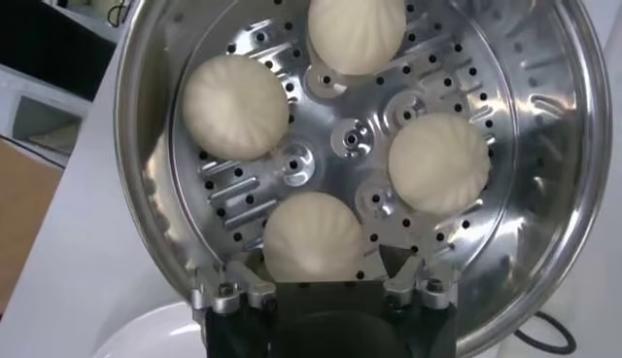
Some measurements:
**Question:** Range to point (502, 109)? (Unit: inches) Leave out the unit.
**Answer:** 9.9

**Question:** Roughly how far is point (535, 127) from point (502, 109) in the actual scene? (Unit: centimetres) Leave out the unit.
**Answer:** 2.8

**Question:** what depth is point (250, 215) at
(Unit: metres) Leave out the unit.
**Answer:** 0.249

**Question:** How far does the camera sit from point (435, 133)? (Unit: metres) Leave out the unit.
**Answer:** 0.222

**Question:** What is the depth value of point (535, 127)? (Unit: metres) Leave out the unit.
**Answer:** 0.235

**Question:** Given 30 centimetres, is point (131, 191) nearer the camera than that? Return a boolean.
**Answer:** true

